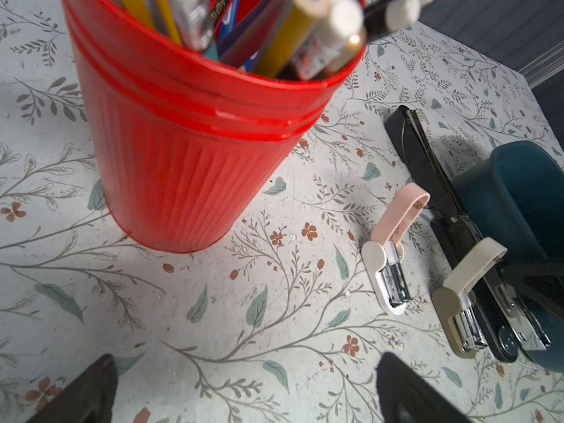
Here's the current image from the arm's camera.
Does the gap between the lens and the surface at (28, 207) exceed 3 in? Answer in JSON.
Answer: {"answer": true}
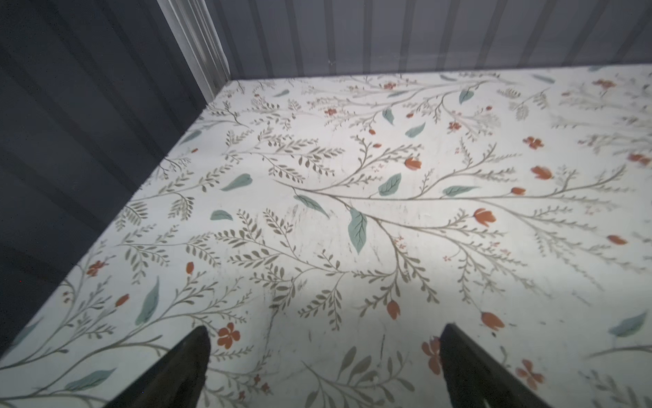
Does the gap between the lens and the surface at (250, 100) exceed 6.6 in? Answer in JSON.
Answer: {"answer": true}
